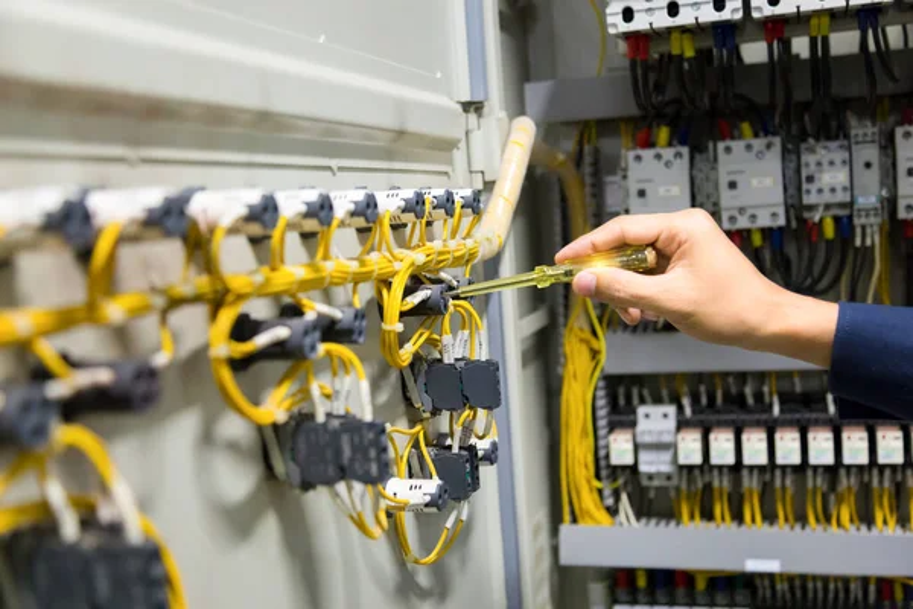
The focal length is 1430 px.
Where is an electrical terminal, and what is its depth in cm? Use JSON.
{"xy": [235, 210], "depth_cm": 73.7}
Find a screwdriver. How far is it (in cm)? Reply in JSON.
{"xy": [565, 271], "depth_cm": 95.9}
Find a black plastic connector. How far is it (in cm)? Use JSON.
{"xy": [111, 396], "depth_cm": 67.1}
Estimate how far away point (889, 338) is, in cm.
98.4
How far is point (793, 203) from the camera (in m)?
1.313
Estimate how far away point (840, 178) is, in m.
1.284
